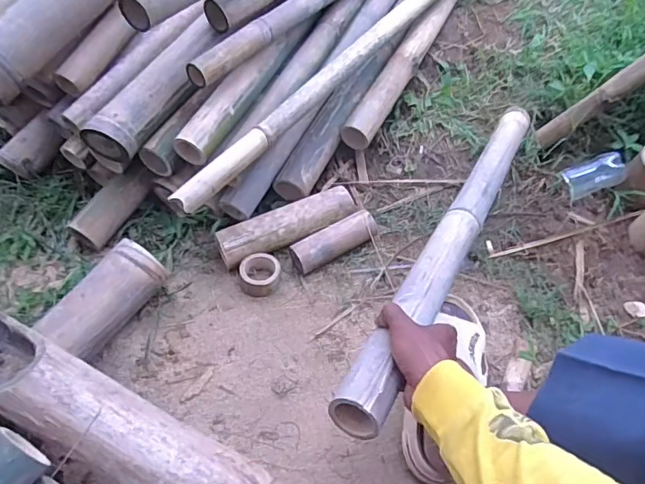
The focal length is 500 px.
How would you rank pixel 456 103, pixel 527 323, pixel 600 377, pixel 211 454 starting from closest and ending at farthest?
1. pixel 600 377
2. pixel 211 454
3. pixel 527 323
4. pixel 456 103

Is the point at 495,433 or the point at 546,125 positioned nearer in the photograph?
the point at 495,433

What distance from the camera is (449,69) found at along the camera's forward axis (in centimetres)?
103.3

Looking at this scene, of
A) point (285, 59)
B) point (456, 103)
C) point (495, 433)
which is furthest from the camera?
point (456, 103)

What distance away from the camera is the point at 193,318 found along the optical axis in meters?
0.766

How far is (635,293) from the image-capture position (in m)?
0.808

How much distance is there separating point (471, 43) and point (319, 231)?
551mm

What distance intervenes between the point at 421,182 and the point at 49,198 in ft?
2.139

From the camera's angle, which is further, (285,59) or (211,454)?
(285,59)

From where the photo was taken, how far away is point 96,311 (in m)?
0.683

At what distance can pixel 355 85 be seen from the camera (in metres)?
0.934

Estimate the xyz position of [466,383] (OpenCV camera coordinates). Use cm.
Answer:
(12.3, 12.1, 42.3)

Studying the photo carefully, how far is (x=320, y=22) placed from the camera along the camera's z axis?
2.963 ft

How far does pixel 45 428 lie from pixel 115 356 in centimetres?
19.9

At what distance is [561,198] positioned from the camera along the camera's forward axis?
0.896 metres

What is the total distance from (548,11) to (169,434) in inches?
42.36

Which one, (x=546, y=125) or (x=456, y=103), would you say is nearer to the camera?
(x=546, y=125)

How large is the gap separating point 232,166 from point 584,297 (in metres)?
0.595

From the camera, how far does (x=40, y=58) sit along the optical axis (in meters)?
0.752

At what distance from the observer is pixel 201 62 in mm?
751

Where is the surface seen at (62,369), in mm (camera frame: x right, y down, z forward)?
(-287, 141, 556)

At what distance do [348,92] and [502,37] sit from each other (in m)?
0.375

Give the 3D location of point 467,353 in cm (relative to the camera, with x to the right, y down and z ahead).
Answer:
(19.9, 15.2, 67.6)
